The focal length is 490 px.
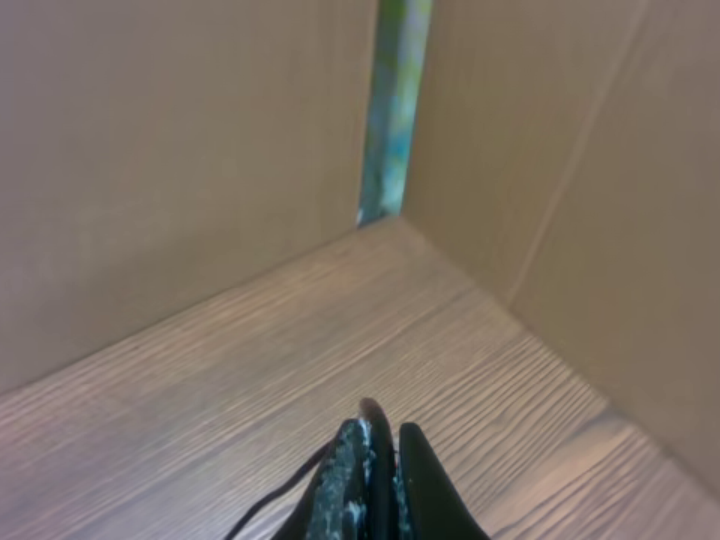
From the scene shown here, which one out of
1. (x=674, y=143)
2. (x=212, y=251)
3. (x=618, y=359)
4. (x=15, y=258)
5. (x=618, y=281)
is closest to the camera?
(x=674, y=143)

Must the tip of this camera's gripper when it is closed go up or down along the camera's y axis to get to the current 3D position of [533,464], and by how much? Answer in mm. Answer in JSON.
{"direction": "down", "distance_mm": 161}

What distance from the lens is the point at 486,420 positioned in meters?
0.506

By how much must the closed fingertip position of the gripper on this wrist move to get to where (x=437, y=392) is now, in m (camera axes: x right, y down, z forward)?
(0.079, 0.099, 0.433)

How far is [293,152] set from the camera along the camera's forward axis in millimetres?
535

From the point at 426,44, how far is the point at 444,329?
0.329 m

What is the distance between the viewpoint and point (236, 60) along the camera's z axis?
1.412 feet

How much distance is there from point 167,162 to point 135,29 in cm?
11.8

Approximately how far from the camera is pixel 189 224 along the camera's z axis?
1.683ft

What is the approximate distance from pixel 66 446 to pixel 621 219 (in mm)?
558

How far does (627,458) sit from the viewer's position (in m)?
0.484

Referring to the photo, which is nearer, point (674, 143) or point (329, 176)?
point (674, 143)

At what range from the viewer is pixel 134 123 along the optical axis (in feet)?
1.355

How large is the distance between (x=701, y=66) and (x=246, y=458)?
500mm

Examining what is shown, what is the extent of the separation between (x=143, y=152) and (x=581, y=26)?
15.19 inches

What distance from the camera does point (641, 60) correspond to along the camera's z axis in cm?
35.8

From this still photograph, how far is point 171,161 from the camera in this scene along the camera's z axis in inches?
17.93

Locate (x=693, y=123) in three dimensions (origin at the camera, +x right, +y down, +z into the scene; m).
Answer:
(0.250, -0.110, 0.345)

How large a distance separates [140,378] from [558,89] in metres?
0.504

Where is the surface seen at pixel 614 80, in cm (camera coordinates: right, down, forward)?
(20.8, -15.5, 38.2)

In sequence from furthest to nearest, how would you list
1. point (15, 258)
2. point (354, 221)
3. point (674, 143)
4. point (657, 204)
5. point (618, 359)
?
point (354, 221)
point (618, 359)
point (15, 258)
point (657, 204)
point (674, 143)

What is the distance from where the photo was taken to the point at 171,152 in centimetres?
45.0

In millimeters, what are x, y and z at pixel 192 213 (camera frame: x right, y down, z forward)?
(-169, -57, 506)

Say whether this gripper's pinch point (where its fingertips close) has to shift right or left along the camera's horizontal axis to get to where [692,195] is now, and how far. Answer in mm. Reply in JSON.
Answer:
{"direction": "right", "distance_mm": 258}

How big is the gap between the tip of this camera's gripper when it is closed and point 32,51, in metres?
0.382

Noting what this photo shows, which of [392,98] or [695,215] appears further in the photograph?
[392,98]

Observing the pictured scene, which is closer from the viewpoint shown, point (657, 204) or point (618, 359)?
point (657, 204)
